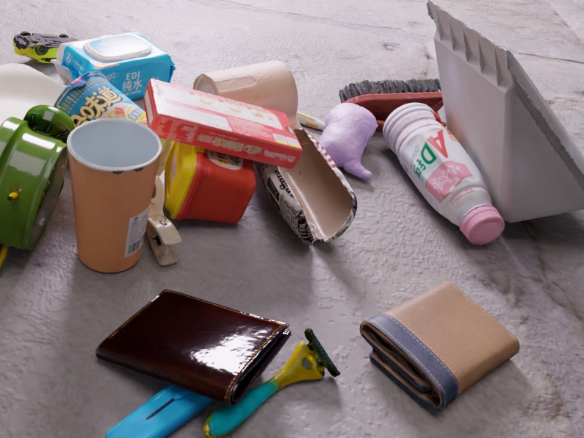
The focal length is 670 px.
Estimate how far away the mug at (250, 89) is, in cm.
80.9
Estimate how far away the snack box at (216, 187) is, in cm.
68.4
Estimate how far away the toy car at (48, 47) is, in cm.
92.2
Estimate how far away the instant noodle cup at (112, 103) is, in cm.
71.2
